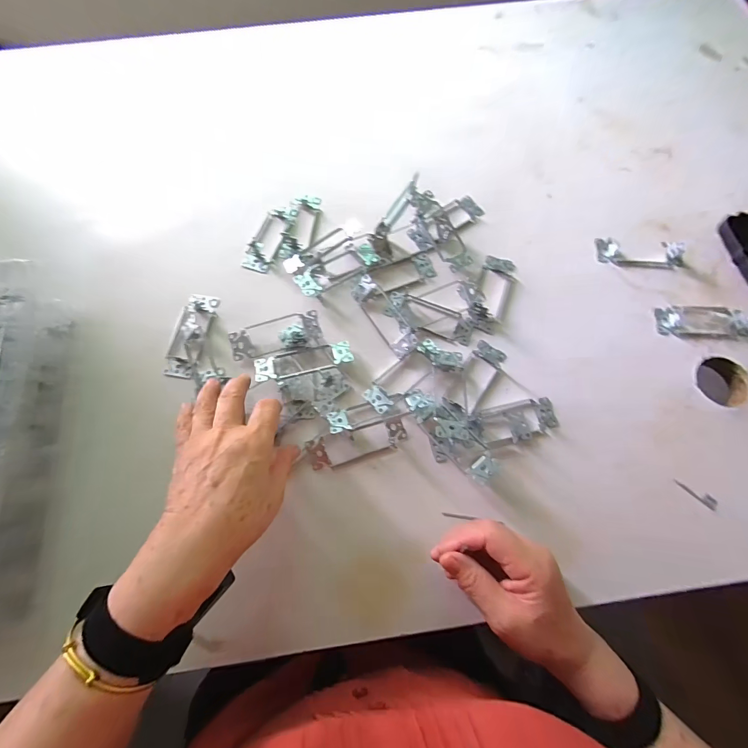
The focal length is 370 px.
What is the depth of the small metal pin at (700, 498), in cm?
37.6
